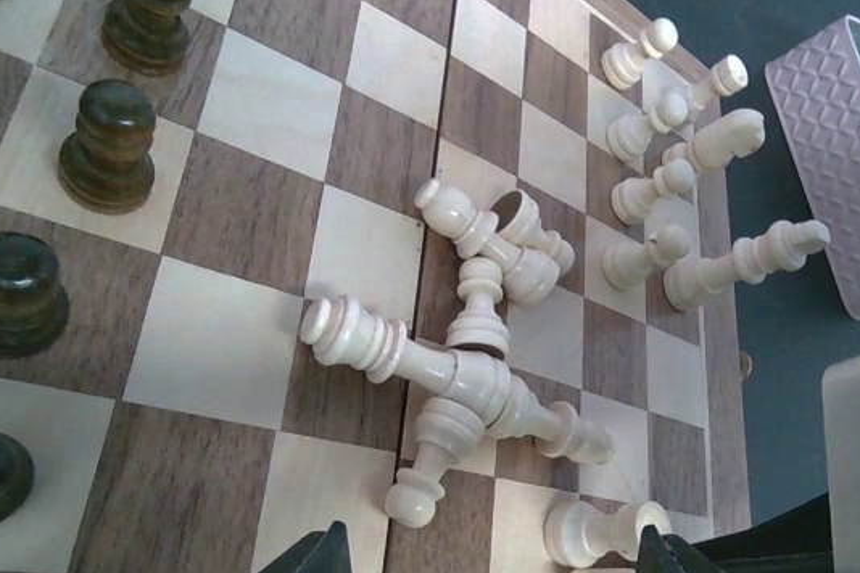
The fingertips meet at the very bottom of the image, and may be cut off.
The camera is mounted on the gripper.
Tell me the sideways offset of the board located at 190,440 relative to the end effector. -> left 5.9 cm
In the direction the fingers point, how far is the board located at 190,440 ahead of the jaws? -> ~2.9 cm
